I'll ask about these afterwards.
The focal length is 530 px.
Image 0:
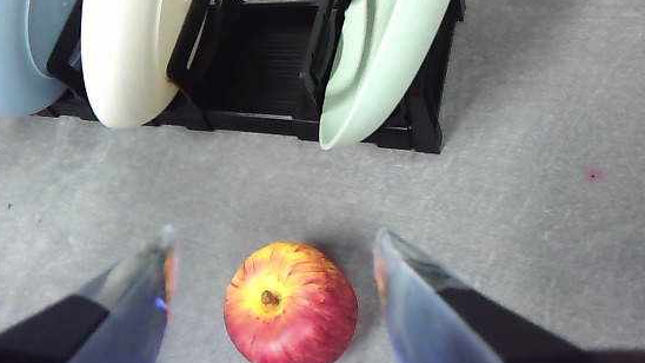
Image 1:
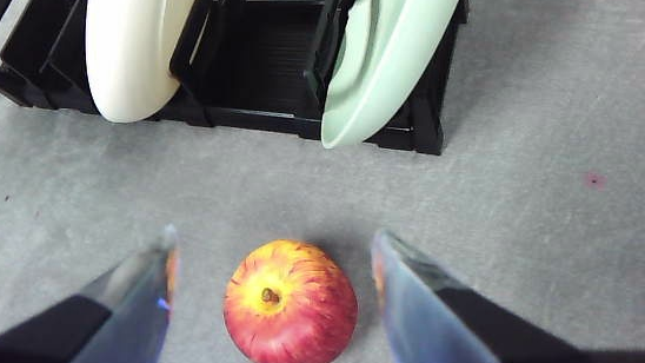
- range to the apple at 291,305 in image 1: 0.274 metres
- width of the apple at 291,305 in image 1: 0.071 metres
